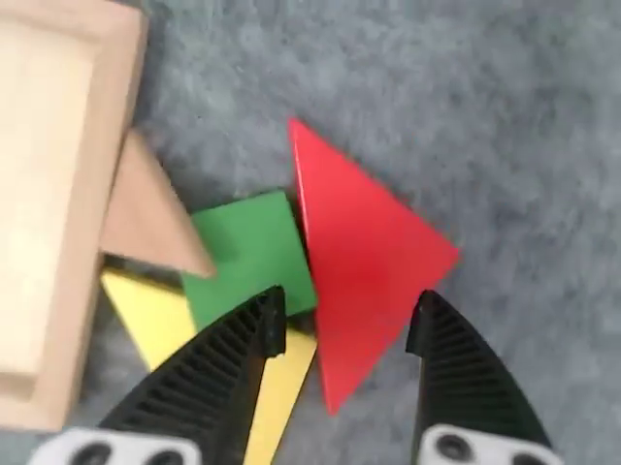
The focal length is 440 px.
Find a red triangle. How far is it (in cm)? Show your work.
Position in the image: (375, 254)
Opposite edges: (311, 266), (454, 248)
Apparent size = √((454 − 311)² + (266 − 248)²) = 144 px
True size ≈ 4.6 cm
Depth = focal length × true size ÷ apparent size = 440 × 4.6 ÷ 144 = 14.1 cm
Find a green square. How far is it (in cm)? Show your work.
Position in the image: (250, 236)
Opposite edges: (183, 281), (302, 247)
Apparent size = √((302 − 183)² + (281 − 247)²) = 124 px
True size ≈ 3.6 cm
Depth = focal length × true size ÷ apparent size = 440 × 3.6 ÷ 124 = 12.8 cm
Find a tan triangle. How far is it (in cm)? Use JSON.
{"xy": [147, 228], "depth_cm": 12.3}
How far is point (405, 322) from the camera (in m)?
0.141
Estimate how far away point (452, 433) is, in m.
0.075
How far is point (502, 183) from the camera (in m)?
0.149
